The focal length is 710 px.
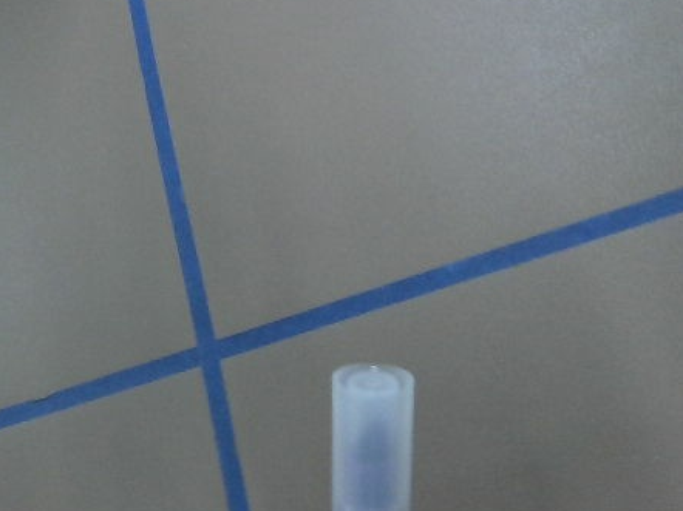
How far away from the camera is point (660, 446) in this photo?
28.7 cm

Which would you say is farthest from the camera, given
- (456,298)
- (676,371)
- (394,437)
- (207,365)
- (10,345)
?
(10,345)

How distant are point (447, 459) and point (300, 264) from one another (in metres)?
0.110

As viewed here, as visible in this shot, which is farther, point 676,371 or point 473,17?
point 473,17

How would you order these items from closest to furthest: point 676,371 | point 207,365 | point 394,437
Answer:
point 394,437, point 676,371, point 207,365

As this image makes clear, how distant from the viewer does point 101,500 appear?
1.115 ft

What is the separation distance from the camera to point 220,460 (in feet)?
1.083

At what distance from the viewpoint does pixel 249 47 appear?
0.383 meters

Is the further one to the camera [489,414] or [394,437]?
[489,414]

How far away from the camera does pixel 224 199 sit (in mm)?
364

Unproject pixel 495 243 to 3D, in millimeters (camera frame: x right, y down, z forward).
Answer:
(69, -6, 323)

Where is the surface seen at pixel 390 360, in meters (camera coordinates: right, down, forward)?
(0.022, 0.047, 0.322)

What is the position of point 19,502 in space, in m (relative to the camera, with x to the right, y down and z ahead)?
(-0.159, 0.122, 0.351)

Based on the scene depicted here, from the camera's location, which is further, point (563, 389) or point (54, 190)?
point (54, 190)

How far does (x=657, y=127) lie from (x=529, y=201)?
0.064m

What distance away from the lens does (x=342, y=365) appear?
1.073 feet

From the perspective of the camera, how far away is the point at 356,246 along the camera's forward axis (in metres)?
0.339

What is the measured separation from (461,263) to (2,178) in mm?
268

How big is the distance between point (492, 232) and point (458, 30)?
107mm

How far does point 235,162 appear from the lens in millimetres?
368

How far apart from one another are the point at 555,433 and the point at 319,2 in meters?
0.245

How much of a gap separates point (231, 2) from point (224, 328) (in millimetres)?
185

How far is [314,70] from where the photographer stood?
1.213 ft
